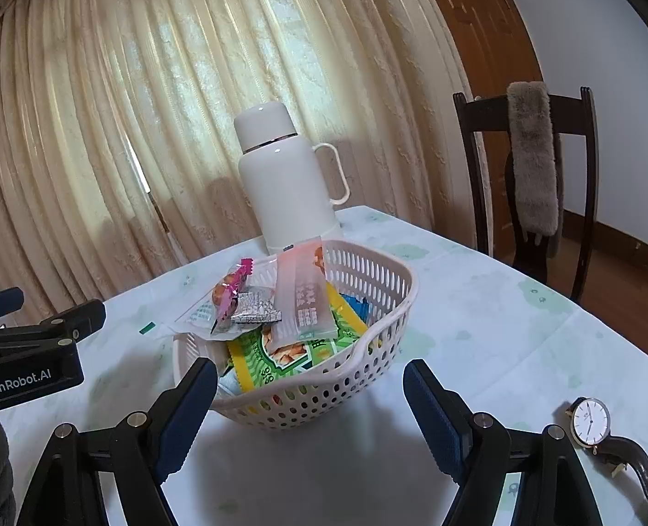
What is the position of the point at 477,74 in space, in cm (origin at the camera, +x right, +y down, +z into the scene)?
(80.4, -99.1, 106.5)

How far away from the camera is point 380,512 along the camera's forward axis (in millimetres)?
103

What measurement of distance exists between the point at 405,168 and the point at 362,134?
223 mm

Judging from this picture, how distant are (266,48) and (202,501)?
107.6cm

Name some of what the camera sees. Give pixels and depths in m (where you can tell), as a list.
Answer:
- white perforated basket [368,291]: 0.232 m
- white thermos jug [285,180]: 0.386 m
- dark wooden chair [493,113]: 0.558 m
- green packet [273,359]: 0.168 m
- wristwatch [593,426]

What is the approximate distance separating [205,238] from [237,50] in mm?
690

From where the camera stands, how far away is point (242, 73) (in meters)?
0.794

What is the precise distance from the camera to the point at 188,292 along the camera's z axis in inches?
17.86

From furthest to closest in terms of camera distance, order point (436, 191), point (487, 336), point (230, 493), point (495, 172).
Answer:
point (495, 172), point (436, 191), point (487, 336), point (230, 493)

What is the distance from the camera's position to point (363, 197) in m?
1.074

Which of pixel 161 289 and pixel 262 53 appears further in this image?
pixel 262 53

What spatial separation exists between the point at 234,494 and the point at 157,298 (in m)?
0.447

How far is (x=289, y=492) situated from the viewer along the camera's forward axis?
0.414 feet

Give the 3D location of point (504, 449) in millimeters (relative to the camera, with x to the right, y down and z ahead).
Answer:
(50, 49, 52)

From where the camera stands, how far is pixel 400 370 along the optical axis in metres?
0.191

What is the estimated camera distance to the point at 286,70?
796mm

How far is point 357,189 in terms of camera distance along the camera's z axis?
1061mm

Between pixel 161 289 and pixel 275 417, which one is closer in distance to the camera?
pixel 275 417
